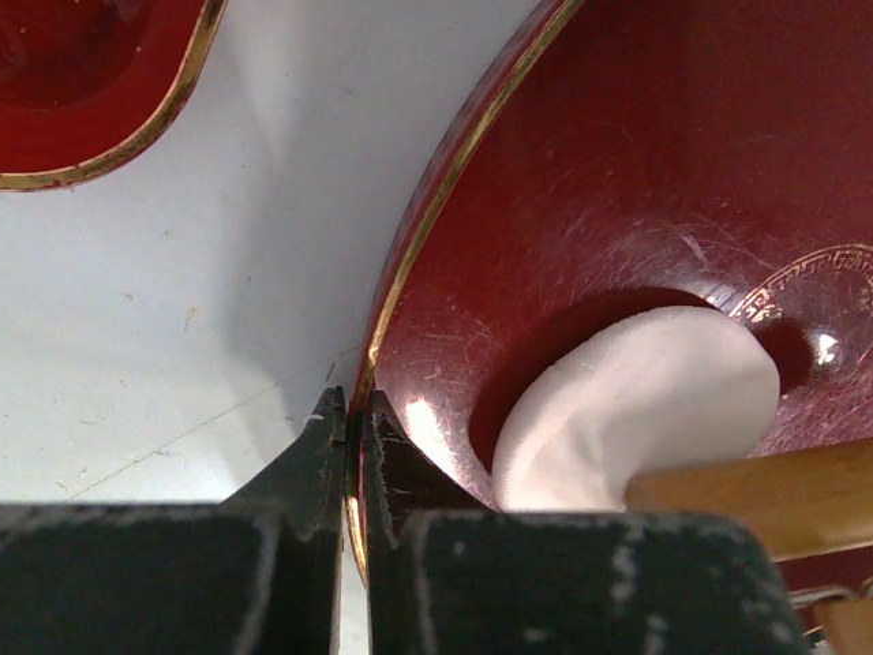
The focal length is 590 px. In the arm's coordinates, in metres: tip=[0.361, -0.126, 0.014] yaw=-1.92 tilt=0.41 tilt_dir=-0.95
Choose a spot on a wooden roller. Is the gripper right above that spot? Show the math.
Wooden roller: at (843, 497)
Spot straight below the gripper: (358, 403)
Gap right in the image ≈ 0.120 m
Gap up in the image ≈ -0.023 m
Image right, in the arm's axes = (cos(yaw), sin(yaw)) = (cos(-1.92), sin(-1.92)) = (-0.342, -0.940)
Image up, in the arm's axes = (-sin(yaw), cos(yaw)) = (0.940, -0.342)
Move = gap right * image right + gap up * image up = 0.120 * (-0.342, -0.940) + (-0.023) * (0.940, -0.342) = (-0.063, -0.105) m
Target = tip + move = (0.361, -0.126) + (-0.063, -0.105) = (0.298, -0.231) m
Distance to move = sqrt((-0.063)^2 + (-0.105)^2) = 0.122 m
Lined up (within 0.02 m)? 0.122 >= 0.02, so no
